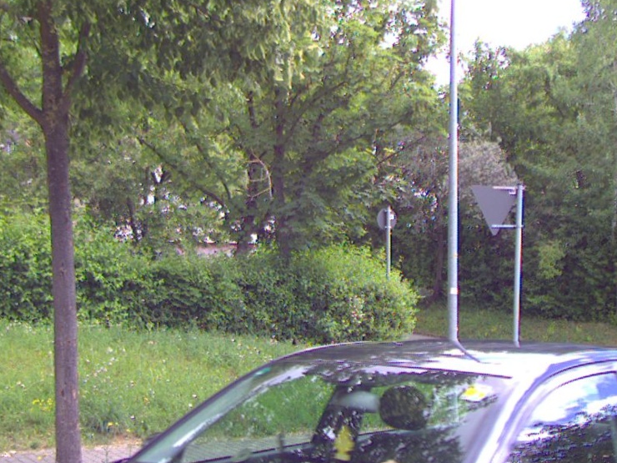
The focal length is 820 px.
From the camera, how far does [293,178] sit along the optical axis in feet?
46.7

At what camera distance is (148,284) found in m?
12.6

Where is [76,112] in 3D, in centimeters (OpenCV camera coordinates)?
(-143, -70, 500)

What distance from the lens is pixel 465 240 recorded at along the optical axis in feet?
89.3

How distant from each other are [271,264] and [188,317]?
2.09 meters

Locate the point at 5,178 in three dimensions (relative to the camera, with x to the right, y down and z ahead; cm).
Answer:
(-870, -150, 2297)

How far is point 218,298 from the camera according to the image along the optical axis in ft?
43.9

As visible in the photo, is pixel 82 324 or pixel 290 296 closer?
pixel 82 324

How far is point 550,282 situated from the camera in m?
24.3

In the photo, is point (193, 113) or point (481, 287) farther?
point (481, 287)

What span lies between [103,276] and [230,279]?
87.2 inches

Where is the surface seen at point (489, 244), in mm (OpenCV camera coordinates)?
(5587, 436, 26947)

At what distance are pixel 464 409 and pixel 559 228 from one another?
69.8 ft

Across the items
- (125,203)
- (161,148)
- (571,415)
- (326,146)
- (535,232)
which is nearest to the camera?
(571,415)

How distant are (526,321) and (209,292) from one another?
525 inches

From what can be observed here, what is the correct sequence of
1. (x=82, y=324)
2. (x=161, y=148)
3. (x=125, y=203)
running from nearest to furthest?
(x=82, y=324) < (x=161, y=148) < (x=125, y=203)

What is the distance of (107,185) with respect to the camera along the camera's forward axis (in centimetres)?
1938

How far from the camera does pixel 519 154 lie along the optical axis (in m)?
26.1

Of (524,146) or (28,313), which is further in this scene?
(524,146)

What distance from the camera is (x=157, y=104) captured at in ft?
15.7

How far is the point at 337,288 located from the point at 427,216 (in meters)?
14.2

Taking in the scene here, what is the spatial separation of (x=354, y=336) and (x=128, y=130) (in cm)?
1075

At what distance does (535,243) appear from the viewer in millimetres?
23558
